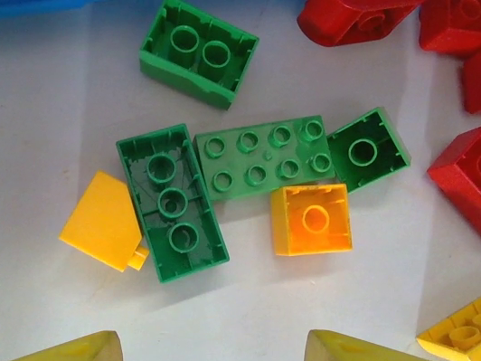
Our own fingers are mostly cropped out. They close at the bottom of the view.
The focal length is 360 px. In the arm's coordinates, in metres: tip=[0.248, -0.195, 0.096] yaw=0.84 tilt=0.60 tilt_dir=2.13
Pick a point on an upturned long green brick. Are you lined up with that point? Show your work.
Upturned long green brick: at (173, 206)
Spot straight below the gripper: (182, 310)
Offset right in the image ~ -0.007 m
Offset up in the image ~ 0.048 m
Image right, in the arm's axes = (cos(yaw), sin(yaw)) = (cos(0.84), sin(0.84)) = (0.667, 0.745)
Image up, in the arm's axes = (-sin(yaw), cos(yaw)) = (-0.745, 0.667)
Move = offset right * image right + offset up * image up = -0.007 * (0.667, 0.745) + 0.048 * (-0.745, 0.667) = (-0.040, 0.027) m
New position = tip + move = (0.248, -0.195) + (-0.040, 0.027) = (0.208, -0.168) m
Length of the move = sqrt((-0.040)**2 + 0.027**2) = 0.048 m
Lined up (within 0.02 m)? 0.048 >= 0.02, so no
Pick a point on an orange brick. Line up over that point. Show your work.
Orange brick: at (311, 219)
Spot straight below the gripper: (182, 310)
Offset right in the image ~ 0.058 m
Offset up in the image ~ 0.041 m
Image right, in the arm's axes = (cos(yaw), sin(yaw)) = (cos(0.84), sin(0.84)) = (0.667, 0.745)
Image up, in the arm's axes = (-sin(yaw), cos(yaw)) = (-0.745, 0.667)
Move = offset right * image right + offset up * image up = 0.058 * (0.667, 0.745) + 0.041 * (-0.745, 0.667) = (0.008, 0.071) m
New position = tip + move = (0.248, -0.195) + (0.008, 0.071) = (0.256, -0.124) m
Length of the move = sqrt(0.008**2 + 0.071**2) = 0.071 m
Lined up already (within 0.02 m)? 0.071 >= 0.02, so no
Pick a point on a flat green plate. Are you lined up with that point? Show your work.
Flat green plate: at (266, 158)
Spot straight below the gripper: (182, 310)
Offset right in the image ~ 0.036 m
Offset up in the image ~ 0.070 m
Image right, in the arm's axes = (cos(yaw), sin(yaw)) = (cos(0.84), sin(0.84)) = (0.667, 0.745)
Image up, in the arm's axes = (-sin(yaw), cos(yaw)) = (-0.745, 0.667)
Move = offset right * image right + offset up * image up = 0.036 * (0.667, 0.745) + 0.070 * (-0.745, 0.667) = (-0.028, 0.074) m
New position = tip + move = (0.248, -0.195) + (-0.028, 0.074) = (0.220, -0.121) m
Length of the move = sqrt((-0.028)**2 + 0.074**2) = 0.079 m
Lined up (within 0.02 m)? 0.079 >= 0.02, so no
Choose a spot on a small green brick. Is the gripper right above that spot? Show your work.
Small green brick: at (367, 149)
Spot straight below the gripper: (182, 310)
Offset right in the image ~ 0.091 m
Offset up in the image ~ 0.077 m
Image right, in the arm's axes = (cos(yaw), sin(yaw)) = (cos(0.84), sin(0.84)) = (0.667, 0.745)
Image up, in the arm's axes = (-sin(yaw), cos(yaw)) = (-0.745, 0.667)
Move = offset right * image right + offset up * image up = 0.091 * (0.667, 0.745) + 0.077 * (-0.745, 0.667) = (0.003, 0.119) m
New position = tip + move = (0.248, -0.195) + (0.003, 0.119) = (0.251, -0.076) m
Length of the move = sqrt(0.003**2 + 0.119**2) = 0.119 m
Lined up (within 0.02 m)? 0.119 >= 0.02, so no
